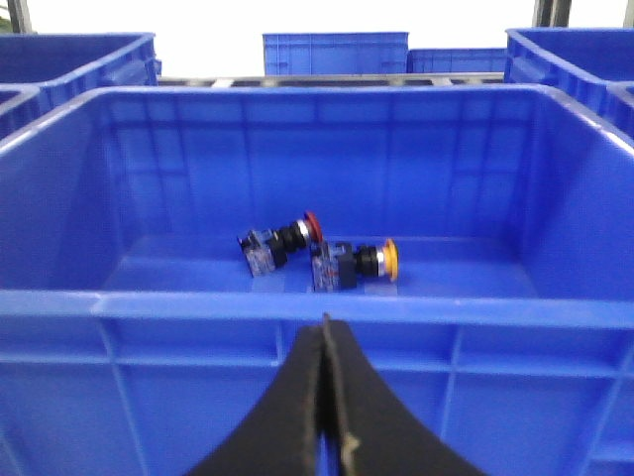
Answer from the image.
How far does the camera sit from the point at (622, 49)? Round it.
29 in.

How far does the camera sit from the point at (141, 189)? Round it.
20 in.

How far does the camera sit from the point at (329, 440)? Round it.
4 in.

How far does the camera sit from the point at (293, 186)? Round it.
20 in.

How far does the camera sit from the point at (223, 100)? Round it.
18 in.

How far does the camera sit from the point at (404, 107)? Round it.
18 in.

